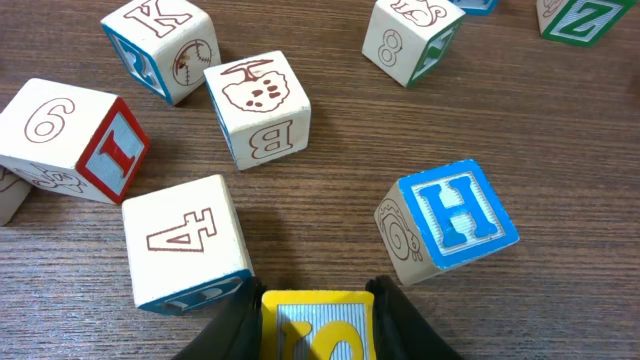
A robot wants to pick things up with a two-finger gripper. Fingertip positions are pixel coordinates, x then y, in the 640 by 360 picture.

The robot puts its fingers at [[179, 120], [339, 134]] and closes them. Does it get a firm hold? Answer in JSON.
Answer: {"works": true}

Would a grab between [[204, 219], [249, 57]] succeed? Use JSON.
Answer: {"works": false, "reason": "blocked"}

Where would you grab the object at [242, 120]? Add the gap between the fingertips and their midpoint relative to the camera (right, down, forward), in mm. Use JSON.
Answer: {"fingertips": [[197, 146], [318, 107]], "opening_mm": 52, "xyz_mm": [-24, -23, 133]}

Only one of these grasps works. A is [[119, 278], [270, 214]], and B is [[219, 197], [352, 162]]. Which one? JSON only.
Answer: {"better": "A", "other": "finger_hits_object"}

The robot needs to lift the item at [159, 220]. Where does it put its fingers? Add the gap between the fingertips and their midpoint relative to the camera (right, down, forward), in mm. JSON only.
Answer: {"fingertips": [[118, 282], [277, 230]], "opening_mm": 53, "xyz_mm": [-40, 25, 108]}

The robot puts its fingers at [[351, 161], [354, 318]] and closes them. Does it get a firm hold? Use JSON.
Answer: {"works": false, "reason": "slips"}

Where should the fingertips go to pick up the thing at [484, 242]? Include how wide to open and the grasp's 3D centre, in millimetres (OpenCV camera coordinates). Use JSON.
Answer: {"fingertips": [[398, 150], [459, 338]], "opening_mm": 71, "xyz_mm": [38, 19, 118]}

